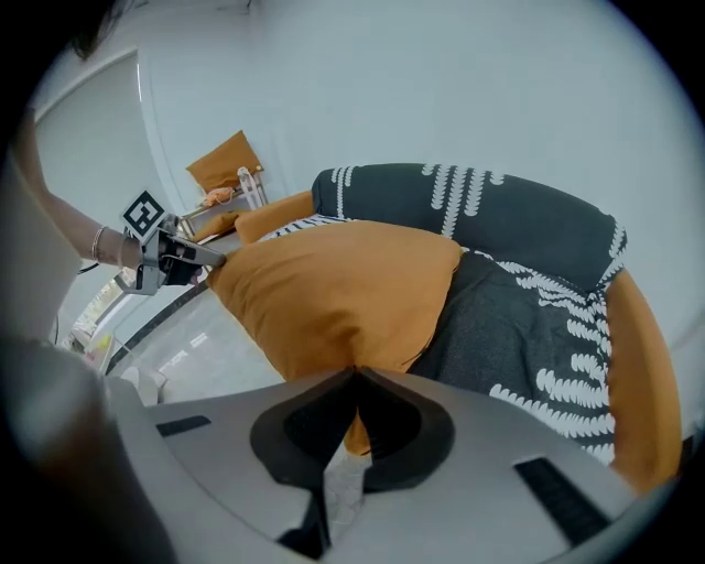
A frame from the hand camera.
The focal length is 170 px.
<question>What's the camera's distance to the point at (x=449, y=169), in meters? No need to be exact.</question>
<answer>Approx. 0.52 meters</answer>
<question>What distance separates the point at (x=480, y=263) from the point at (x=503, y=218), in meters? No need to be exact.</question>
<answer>Approx. 0.19 meters</answer>
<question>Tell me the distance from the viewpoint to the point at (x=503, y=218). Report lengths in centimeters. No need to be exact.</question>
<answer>Approx. 44 centimeters</answer>
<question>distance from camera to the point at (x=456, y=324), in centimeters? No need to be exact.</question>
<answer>Approx. 31 centimeters</answer>
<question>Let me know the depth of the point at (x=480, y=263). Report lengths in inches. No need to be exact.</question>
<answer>Approx. 18 inches</answer>
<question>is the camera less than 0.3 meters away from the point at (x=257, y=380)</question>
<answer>No</answer>
